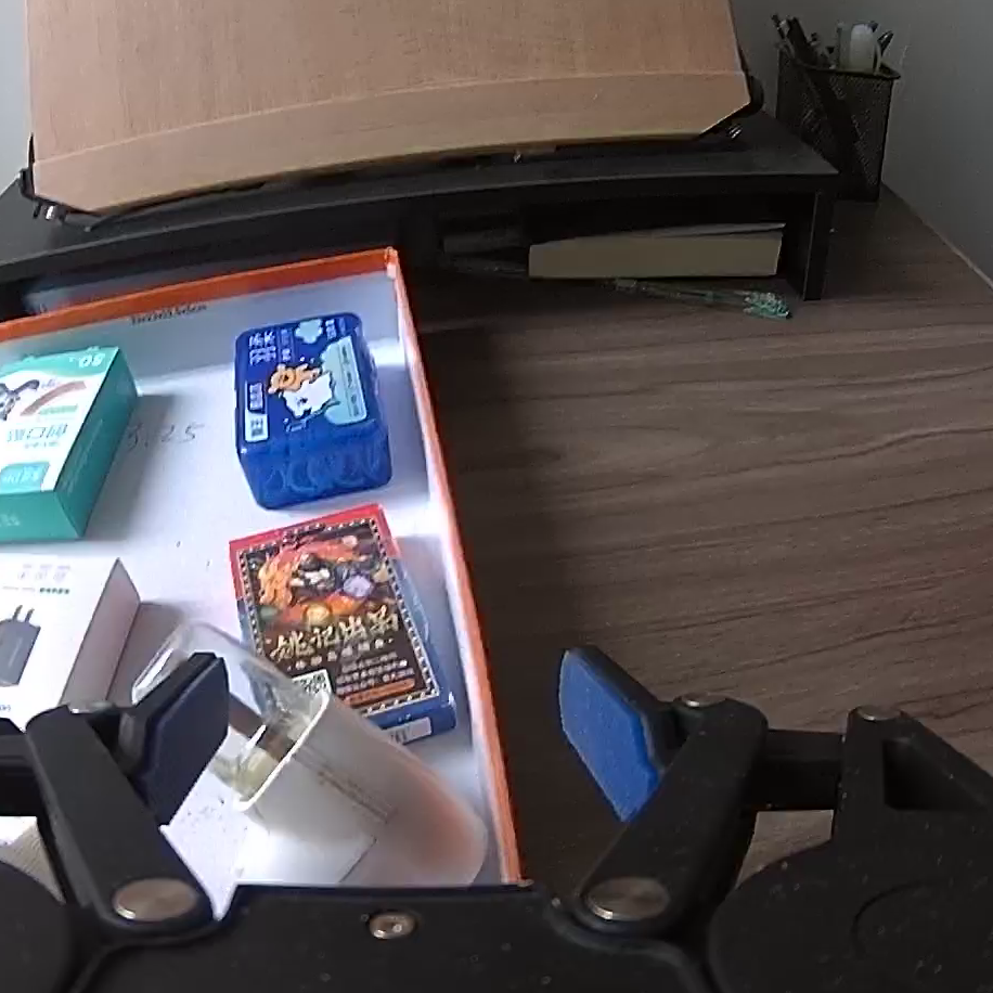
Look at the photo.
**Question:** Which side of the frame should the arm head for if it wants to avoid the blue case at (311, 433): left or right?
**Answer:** Right

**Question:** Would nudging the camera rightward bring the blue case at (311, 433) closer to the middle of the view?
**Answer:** No

